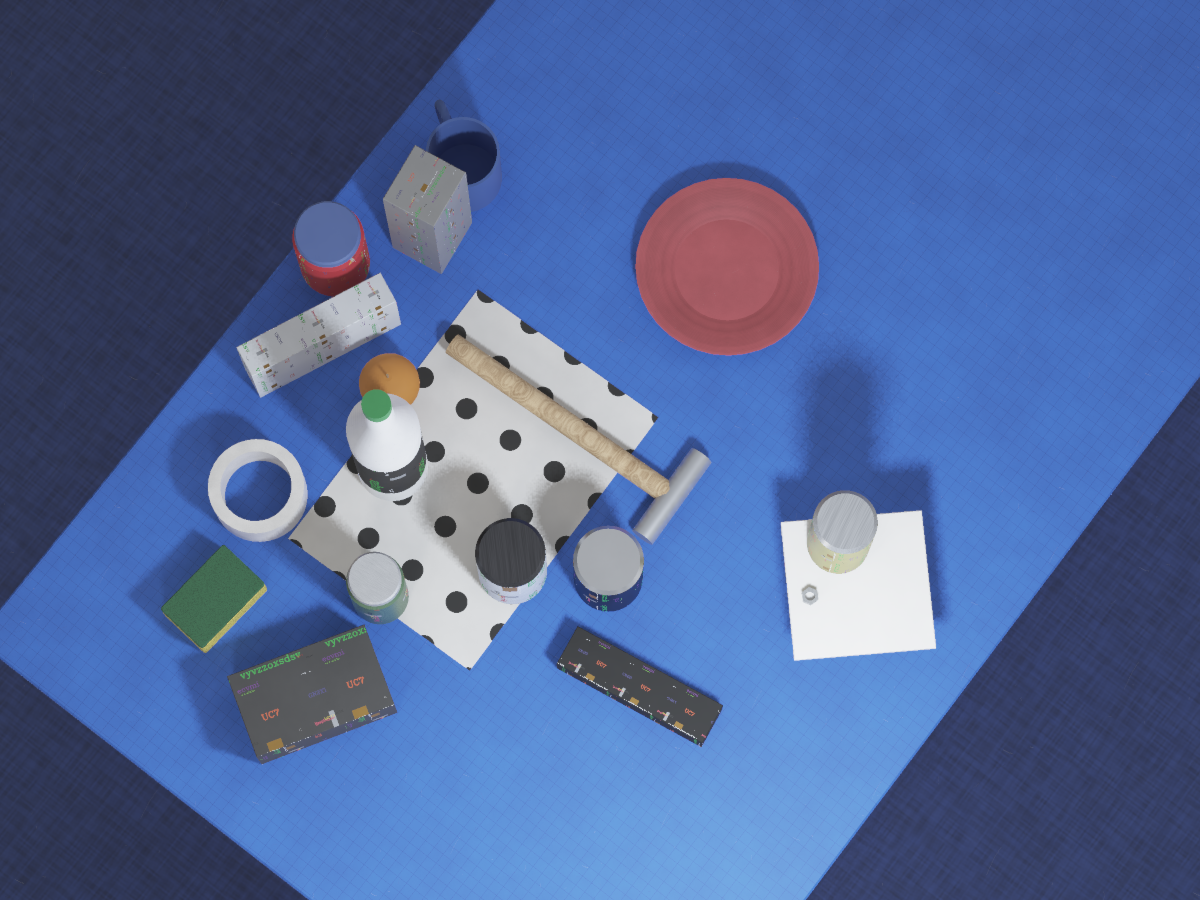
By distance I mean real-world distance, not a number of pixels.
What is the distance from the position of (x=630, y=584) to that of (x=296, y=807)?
1.411 feet

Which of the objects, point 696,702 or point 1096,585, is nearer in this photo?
point 696,702

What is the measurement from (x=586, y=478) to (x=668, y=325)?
0.620ft

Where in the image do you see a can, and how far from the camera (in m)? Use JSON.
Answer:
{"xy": [842, 531], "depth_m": 3.688}

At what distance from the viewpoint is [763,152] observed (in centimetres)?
399.7

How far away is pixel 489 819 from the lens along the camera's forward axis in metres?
3.84

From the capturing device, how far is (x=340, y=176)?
4.96 metres

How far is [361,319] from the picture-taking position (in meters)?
3.85

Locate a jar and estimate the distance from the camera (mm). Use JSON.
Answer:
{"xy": [377, 588], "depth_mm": 3773}

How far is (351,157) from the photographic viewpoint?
4961mm

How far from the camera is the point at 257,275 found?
16.159 ft

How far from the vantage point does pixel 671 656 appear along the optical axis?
12.723 feet

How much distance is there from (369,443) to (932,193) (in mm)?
718

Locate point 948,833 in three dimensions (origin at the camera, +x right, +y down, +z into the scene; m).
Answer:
(0.457, 0.503, 4.765)

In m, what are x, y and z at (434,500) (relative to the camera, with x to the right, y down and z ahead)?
(-0.178, 0.054, 3.913)

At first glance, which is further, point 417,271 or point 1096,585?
point 1096,585

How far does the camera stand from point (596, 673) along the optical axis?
3.84m

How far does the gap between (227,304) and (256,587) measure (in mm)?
1124
